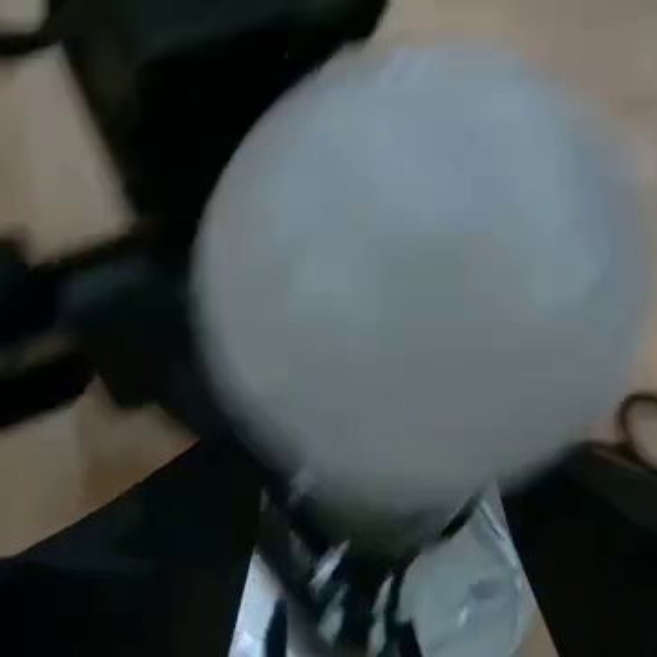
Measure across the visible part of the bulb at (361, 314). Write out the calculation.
Actual size ≈ 6.2 cm
Endpoints: (226, 404), (609, 149)
Apparent size = √((609 − 226)² + (404 − 149)²) = 460 px
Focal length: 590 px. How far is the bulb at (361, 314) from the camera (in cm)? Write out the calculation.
Depth = focal length × actual size / apparent size = 590 × 6.2 / 460 = 8.0 cm
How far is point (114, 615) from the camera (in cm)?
4.8
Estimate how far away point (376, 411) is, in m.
0.078
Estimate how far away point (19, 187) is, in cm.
28.0
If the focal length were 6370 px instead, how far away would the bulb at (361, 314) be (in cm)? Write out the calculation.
Depth = focal length × actual size / apparent size = 6370 × 6.2 / 460 = 85.9 cm
